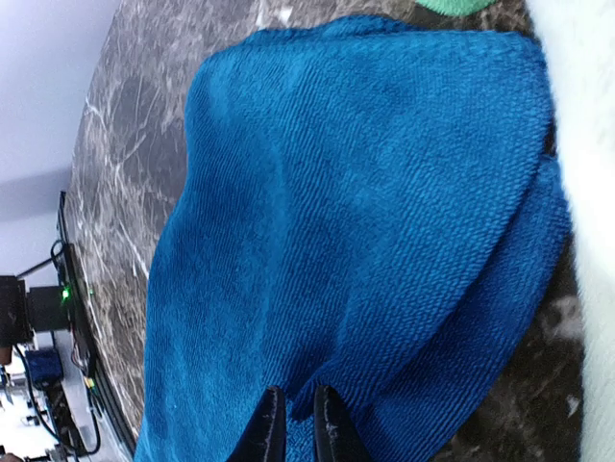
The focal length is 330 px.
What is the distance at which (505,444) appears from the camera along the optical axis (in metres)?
0.06

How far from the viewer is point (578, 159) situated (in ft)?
0.17

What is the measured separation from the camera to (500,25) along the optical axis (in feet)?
0.21

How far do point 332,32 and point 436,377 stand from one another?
107mm

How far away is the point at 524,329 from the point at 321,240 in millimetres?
60

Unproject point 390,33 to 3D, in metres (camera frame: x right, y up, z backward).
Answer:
(0.027, 0.057, -0.081)

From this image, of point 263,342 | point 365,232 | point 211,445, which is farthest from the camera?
point 211,445

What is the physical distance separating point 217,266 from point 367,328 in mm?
72

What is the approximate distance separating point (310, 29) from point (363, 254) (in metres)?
0.08

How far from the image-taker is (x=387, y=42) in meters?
0.08

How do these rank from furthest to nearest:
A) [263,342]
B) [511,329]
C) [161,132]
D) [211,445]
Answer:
[161,132] > [211,445] > [263,342] > [511,329]

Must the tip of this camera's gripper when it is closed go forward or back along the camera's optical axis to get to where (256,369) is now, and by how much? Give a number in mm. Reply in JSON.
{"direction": "forward", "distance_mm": 18}

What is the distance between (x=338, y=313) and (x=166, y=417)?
0.14m

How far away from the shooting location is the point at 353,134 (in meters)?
0.09

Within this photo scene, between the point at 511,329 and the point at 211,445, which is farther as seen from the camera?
the point at 211,445

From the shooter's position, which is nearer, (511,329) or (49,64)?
(511,329)

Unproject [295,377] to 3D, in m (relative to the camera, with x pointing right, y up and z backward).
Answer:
(-0.001, -0.047, -0.099)

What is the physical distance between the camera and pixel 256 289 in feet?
0.38

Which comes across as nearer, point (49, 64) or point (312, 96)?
point (312, 96)

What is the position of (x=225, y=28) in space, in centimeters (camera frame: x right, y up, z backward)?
(-3.7, 10.3, -14.3)

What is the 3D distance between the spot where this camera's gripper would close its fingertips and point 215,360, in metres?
0.05

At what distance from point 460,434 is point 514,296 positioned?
0.143ft

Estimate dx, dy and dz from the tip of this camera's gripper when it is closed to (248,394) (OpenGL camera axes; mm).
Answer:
(-20, -11, -22)

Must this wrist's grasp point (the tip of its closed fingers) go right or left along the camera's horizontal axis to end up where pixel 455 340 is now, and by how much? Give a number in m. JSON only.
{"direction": "right", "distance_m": 0.038}

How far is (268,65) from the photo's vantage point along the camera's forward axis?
0.11m

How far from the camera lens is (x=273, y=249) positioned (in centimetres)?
10.9

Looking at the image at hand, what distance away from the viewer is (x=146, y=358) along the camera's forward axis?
0.546 ft
